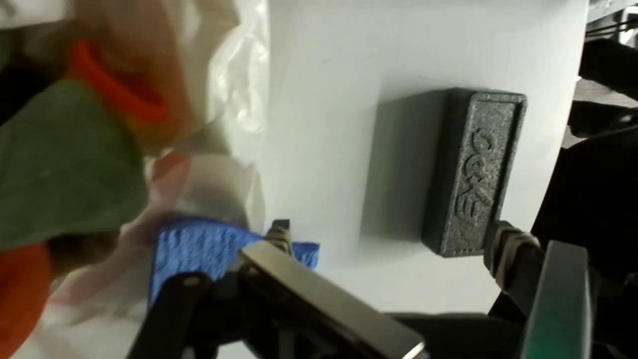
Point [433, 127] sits 28 cm from the camera.
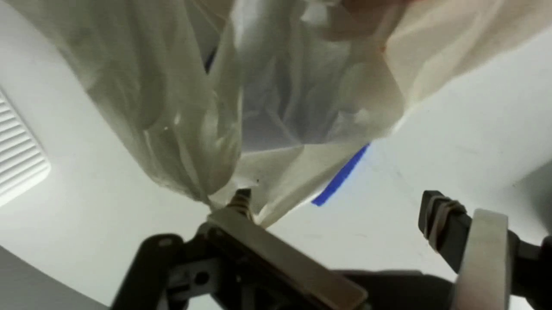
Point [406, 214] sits 23 cm from the camera.
